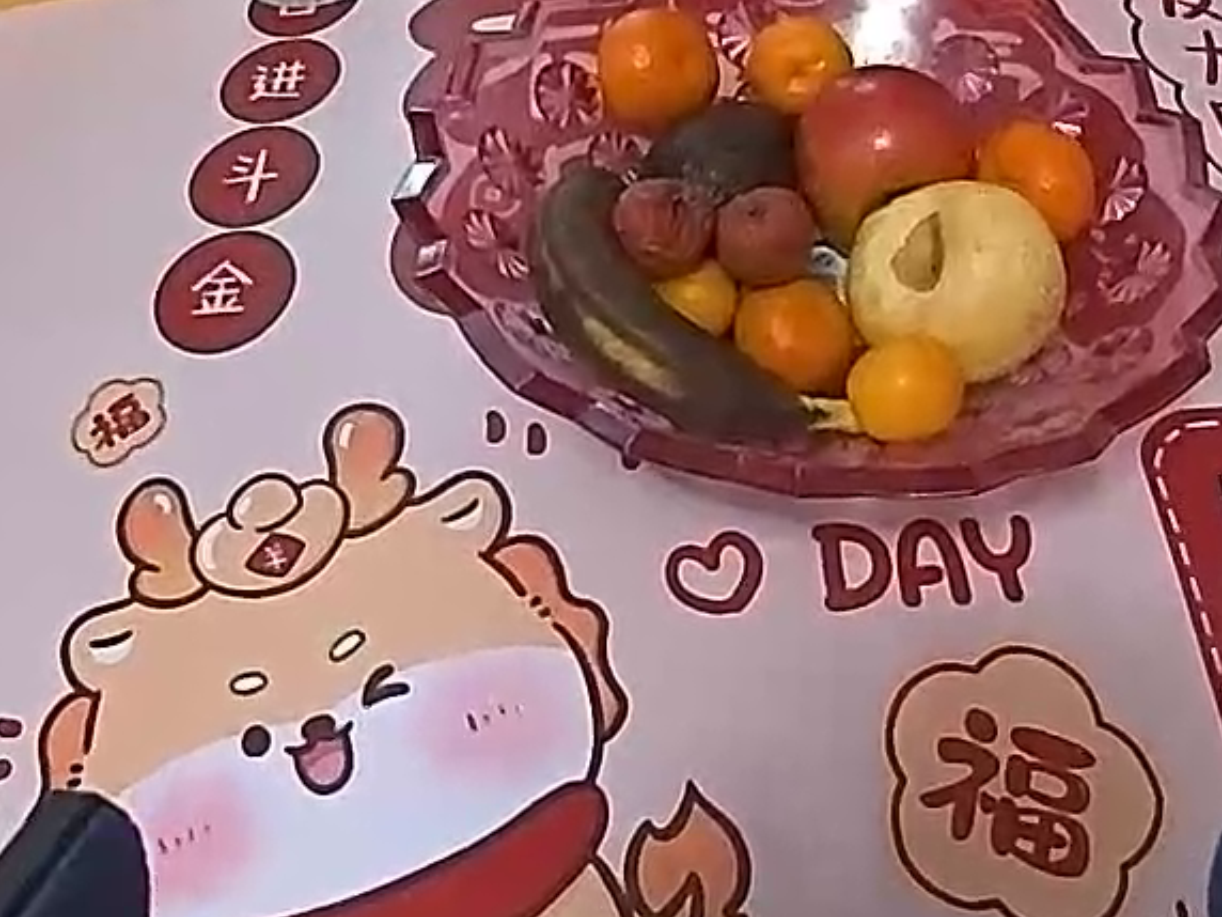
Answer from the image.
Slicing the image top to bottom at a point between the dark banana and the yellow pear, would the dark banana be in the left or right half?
left
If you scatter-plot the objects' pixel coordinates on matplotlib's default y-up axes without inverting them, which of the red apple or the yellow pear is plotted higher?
the yellow pear
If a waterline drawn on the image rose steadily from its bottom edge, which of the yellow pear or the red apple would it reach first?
the yellow pear
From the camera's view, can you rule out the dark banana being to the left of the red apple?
no
